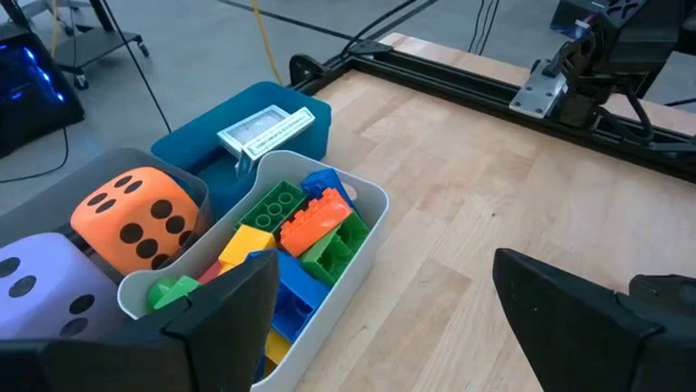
- Slicing the image top to bottom at a point between the orange block seen at (327,211) and the purple die seen at (59,304), would the orange block seen at (327,211) be in the left or right half?
- right
- In the camera image, is it false that the orange block seen at (327,211) isn't on the purple die seen at (59,304)'s right?
- yes
